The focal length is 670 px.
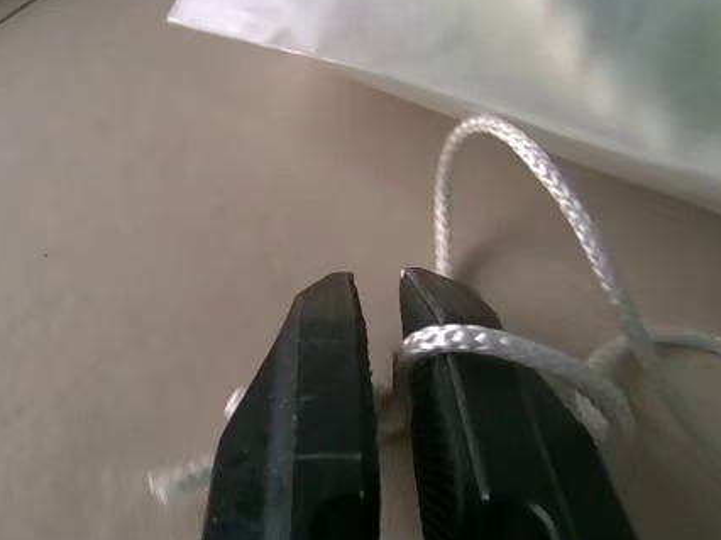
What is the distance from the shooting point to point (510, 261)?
10.8cm

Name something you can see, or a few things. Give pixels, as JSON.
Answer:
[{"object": "white cord", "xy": [505, 346]}]

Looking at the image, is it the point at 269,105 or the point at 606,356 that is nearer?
the point at 606,356

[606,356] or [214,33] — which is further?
[214,33]

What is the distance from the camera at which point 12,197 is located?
0.12 meters

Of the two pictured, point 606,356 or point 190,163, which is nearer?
point 606,356

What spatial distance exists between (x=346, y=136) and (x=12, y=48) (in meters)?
0.08

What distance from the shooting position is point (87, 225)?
0.389ft

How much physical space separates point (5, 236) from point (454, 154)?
0.08 metres

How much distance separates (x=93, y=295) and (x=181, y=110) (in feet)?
0.14

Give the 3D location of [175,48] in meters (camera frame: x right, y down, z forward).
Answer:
(-0.040, -0.048, 0.141)

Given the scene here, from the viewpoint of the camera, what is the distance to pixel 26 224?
11.9 cm

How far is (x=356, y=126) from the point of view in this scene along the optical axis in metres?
0.12

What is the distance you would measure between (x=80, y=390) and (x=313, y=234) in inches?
1.79

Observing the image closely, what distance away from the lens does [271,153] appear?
0.13m

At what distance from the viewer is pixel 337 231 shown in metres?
0.12

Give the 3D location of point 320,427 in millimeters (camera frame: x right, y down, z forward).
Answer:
(-4, 15, 63)

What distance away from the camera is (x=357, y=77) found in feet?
0.43
